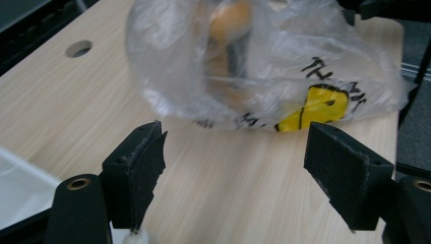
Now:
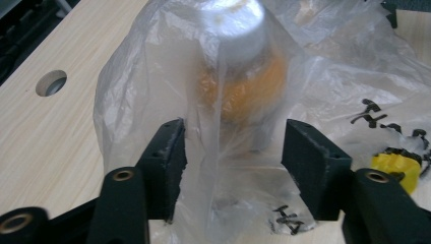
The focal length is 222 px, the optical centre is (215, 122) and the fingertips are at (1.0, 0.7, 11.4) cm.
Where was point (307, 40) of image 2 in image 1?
[276, 17]
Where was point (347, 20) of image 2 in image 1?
[309, 12]
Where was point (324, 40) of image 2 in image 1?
[293, 22]
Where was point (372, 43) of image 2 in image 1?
[327, 31]
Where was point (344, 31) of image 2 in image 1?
[307, 21]
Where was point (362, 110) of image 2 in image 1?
[311, 63]
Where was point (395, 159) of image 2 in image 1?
[331, 94]
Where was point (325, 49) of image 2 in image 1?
[292, 30]
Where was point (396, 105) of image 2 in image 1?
[336, 60]
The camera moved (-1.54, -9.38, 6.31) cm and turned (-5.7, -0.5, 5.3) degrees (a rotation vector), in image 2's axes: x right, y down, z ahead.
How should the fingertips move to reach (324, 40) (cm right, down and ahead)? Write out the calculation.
Match in image 1: (293, 22)
Lens distortion: small
With the camera's turn undone = (293, 22) rotated by (5.7, 0.5, -5.3) degrees = (288, -14)
Shift in y = -14 − 40 = -54 px
Pixels from centre = -14 − 122 = -136 px
Depth = (focal length × move down − pixels from centre × move ahead) / shift = (222 × (-9.38) − (-136) × 6.31) / (-54) = (-2082.36 − (-858.16)) / (-54) = -1224.2 / (-54) = 22.7 cm
Right of the camera ≈ 11.2 cm
Down from the camera ≈ -8.5 cm
From the fingertips = (right, down, depth) − fingertips = (11.2, -8.5, 22.7) − (1.0, 0.7, 11.4) = (10.2, -9.2, 11.3) cm
Is that point where the fingertips would close? no
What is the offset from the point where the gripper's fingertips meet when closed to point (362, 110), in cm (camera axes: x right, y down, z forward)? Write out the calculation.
Match in image 1: (311, 63)
Lens distortion: small
With the camera's turn undone = (311, 63) rotated by (5.7, 0.5, -5.3) degrees = (310, 29)
Shift in y = 29 − 110 = -81 px
Pixels from centre = 29 − 122 = -93 px
Depth = (focal length × move down − pixels from centre × move ahead) / shift = (222 × (-9.38) − (-93) × 6.31) / (-81) = (-2082.36 − (-586.83)) / (-81) = -1495.53 / (-81) = 18.5 cm
Right of the camera = (x − centre x) × depth / focal length = (362 − 215) × 18.5 / 222 = 12.2 cm
Down from the camera = (y − centre y) × depth / focal length = (110 − 122) × 18.5 / 222 = -1.0 cm
From the fingertips = (right, down, depth) − fingertips = (12.2, -1.0, 18.5) − (1.0, 0.7, 11.4) = (11.2, -1.7, 7.1) cm
Is that point where the fingertips would close? no
